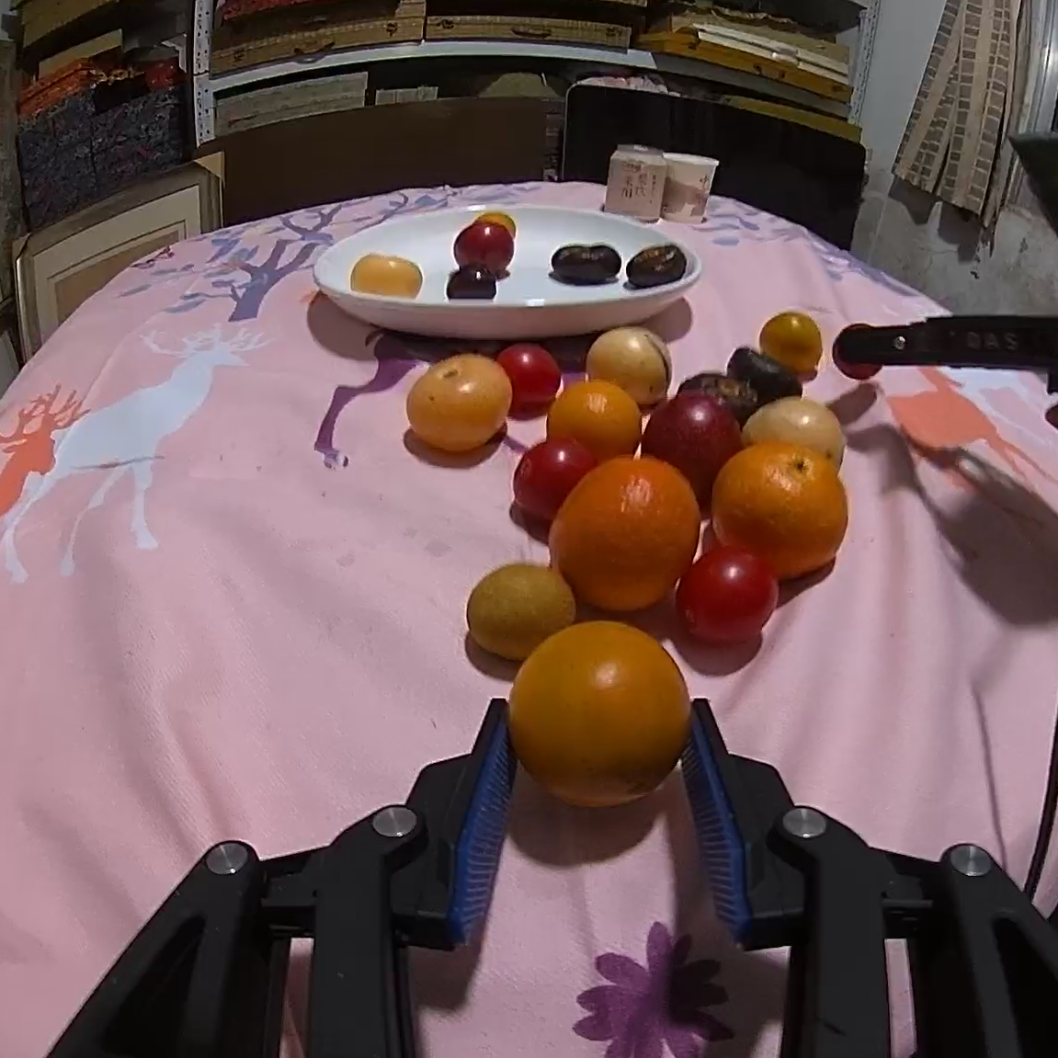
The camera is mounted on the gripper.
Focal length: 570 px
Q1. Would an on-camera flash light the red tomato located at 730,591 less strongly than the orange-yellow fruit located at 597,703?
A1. yes

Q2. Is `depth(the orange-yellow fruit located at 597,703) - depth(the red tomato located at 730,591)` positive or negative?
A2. negative

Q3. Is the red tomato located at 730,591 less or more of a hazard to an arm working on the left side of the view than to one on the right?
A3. less

